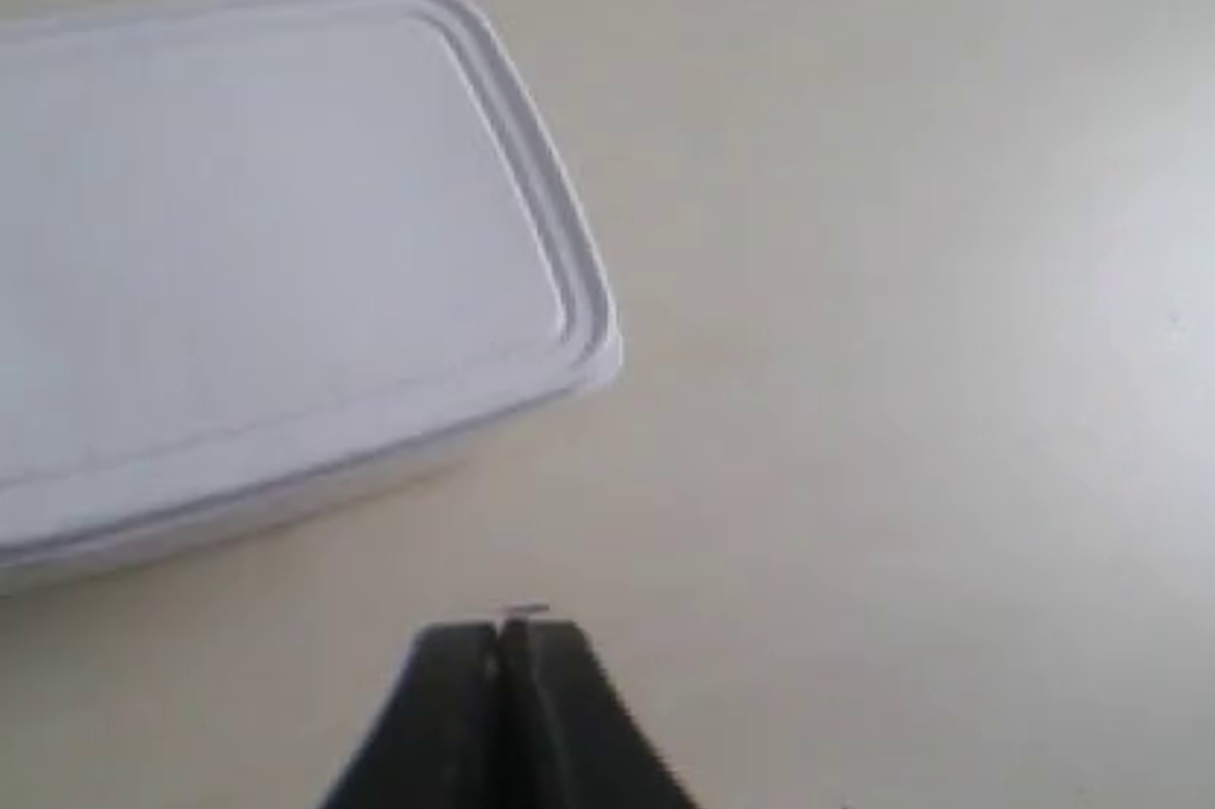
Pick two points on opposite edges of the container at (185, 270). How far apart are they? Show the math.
Actual size: about 13.5 cm
Edges: (143, 11), (259, 527)
Size in pixels = sqrt((259 - 143)^2 + (527 - 11)^2) = 529 px
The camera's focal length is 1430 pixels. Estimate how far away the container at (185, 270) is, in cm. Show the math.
Distance = focal length * actual size / size in pixels = 1430 * 13.5 / 529 = 36.5 cm
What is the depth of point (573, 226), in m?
0.38
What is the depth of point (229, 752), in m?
0.36
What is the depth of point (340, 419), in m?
0.34
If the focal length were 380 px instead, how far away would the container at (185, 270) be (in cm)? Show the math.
Distance = focal length * actual size / size in pixels = 380 * 13.5 / 529 = 9.7 cm
